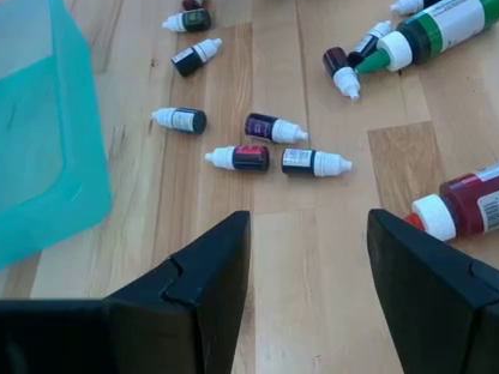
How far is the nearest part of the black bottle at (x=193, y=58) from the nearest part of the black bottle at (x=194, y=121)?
About 0.044 m
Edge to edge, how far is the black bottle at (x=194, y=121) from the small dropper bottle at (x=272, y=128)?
About 0.039 m
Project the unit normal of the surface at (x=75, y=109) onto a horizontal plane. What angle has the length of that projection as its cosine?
About 7°
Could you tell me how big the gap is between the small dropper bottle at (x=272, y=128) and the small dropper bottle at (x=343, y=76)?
About 0.045 m
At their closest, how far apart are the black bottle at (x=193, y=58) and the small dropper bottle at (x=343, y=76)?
About 0.102 m
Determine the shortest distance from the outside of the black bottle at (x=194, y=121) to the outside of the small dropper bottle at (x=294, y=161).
About 0.080 m
